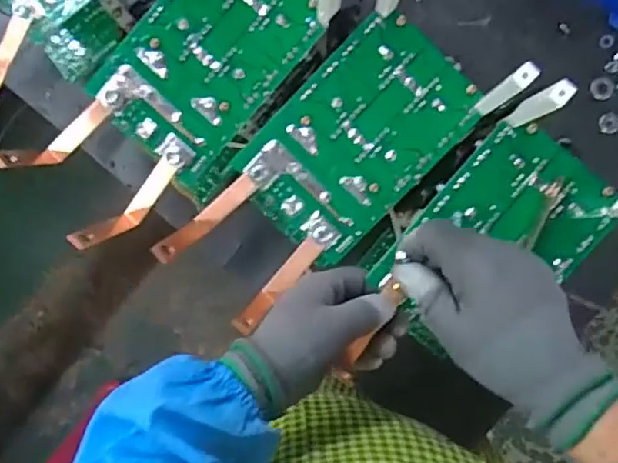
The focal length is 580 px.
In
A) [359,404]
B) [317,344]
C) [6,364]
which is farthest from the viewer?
[6,364]

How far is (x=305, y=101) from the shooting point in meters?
0.441

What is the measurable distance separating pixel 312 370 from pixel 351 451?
0.090 metres

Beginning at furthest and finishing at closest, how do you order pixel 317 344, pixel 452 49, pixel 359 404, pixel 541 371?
pixel 452 49, pixel 359 404, pixel 317 344, pixel 541 371

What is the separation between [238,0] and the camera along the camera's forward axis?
43.8 centimetres

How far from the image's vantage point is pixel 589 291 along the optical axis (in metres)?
0.603

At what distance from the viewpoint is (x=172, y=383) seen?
342 mm

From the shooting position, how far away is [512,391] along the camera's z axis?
34.8 centimetres

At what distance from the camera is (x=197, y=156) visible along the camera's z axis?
0.438 meters

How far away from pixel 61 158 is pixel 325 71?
0.219 m

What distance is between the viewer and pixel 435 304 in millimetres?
373

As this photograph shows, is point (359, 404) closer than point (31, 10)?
No

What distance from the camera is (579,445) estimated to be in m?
0.331

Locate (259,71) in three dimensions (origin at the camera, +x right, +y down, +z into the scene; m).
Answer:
(-0.038, -0.120, 0.440)

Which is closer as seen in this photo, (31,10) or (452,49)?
(31,10)

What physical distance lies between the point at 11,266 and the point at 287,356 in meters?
1.118

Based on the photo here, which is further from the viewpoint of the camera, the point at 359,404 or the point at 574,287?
the point at 574,287

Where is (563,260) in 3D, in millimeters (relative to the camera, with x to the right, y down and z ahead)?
(187, 22, 442)

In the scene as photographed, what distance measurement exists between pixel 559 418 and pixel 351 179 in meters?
0.209

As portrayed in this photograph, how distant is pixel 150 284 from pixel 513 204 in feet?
3.356

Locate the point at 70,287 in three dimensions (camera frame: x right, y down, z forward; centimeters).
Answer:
(-54.5, 12.7, 128.4)

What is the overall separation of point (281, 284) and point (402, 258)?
10.7cm

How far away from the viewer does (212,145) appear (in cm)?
44.1
